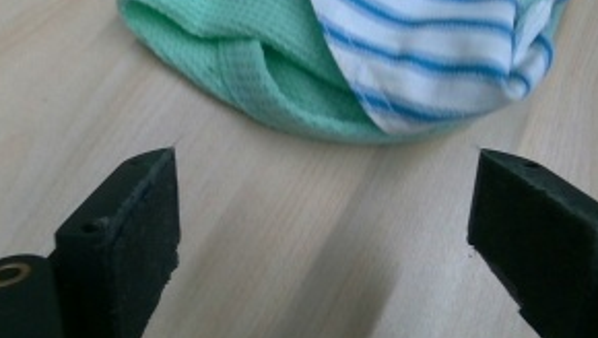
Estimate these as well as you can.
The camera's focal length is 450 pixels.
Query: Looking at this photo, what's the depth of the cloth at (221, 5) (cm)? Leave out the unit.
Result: 13.4
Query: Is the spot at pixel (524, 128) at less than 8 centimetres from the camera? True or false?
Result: false
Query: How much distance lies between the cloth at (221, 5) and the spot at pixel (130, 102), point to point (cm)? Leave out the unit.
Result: 4.1
